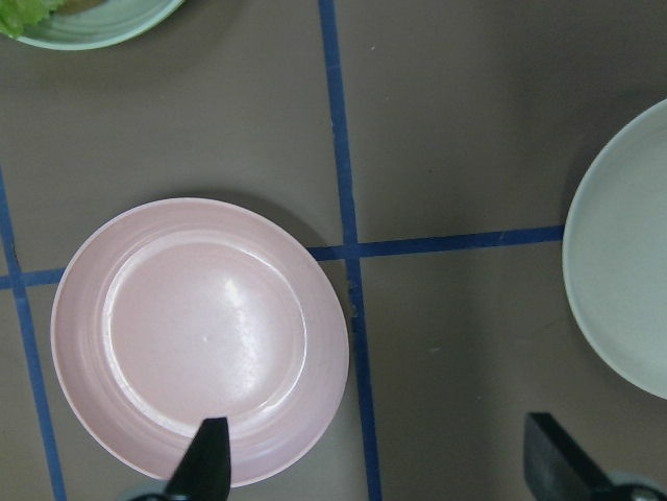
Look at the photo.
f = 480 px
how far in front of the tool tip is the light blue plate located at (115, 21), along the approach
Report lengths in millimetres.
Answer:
168 mm.
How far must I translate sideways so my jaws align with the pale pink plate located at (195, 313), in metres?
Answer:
Left by 0.113 m.
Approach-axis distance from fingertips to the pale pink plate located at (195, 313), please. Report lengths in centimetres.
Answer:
18.1 cm.
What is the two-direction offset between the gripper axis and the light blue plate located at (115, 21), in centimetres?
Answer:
Left by 15.5 cm / up by 18.7 cm.
